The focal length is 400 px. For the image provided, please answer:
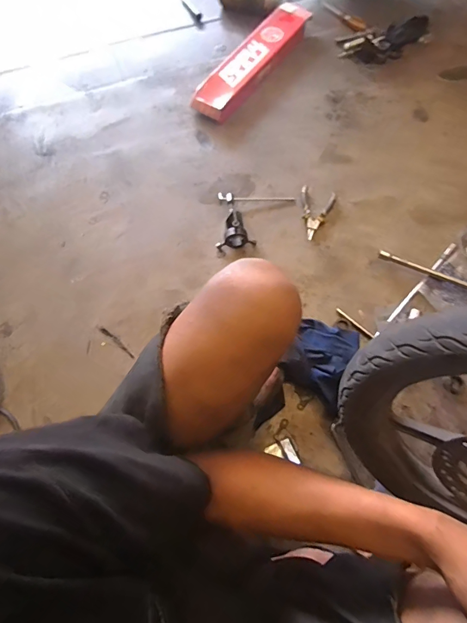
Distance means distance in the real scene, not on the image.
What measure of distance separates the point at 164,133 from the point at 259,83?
1.002 ft

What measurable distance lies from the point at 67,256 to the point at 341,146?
78.4 cm

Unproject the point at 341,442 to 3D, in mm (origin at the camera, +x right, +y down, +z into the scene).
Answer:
(218, 264, 801)

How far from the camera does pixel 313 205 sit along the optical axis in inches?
39.34

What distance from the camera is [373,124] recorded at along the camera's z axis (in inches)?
43.93

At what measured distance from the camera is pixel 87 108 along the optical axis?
1.15 meters

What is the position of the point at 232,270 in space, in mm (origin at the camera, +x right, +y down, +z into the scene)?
(-1, -41, 393)

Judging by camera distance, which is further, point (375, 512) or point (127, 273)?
point (127, 273)

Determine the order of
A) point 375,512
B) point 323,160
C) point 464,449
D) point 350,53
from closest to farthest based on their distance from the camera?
point 375,512 < point 464,449 < point 323,160 < point 350,53

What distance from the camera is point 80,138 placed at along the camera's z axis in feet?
3.75

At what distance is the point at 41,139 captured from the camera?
110.9cm

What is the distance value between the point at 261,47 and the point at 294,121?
25.8 cm

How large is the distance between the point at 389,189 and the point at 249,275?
0.81 m

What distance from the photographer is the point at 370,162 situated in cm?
107.1

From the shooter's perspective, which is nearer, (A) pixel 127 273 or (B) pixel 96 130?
(A) pixel 127 273

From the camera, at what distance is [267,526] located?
14.59 inches

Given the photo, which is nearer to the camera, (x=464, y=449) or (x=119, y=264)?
(x=464, y=449)

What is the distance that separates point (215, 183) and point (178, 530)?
87.1cm

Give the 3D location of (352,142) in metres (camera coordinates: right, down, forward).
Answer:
(0.328, -0.465, 1.097)

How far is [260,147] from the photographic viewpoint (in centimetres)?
108.4

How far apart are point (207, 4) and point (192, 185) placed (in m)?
0.76

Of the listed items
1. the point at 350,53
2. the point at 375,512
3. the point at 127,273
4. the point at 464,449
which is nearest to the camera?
the point at 375,512

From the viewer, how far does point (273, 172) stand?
105.1 cm
